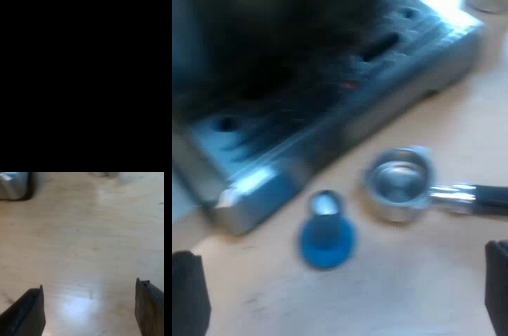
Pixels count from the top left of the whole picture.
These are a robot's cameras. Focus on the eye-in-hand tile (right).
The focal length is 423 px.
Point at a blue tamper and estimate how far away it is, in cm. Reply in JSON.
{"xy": [326, 232], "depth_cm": 31.5}
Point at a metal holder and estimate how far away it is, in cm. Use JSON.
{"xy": [402, 183], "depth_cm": 38.1}
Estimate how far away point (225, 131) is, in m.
0.36
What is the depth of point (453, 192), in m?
0.37
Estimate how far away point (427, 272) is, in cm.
34.5
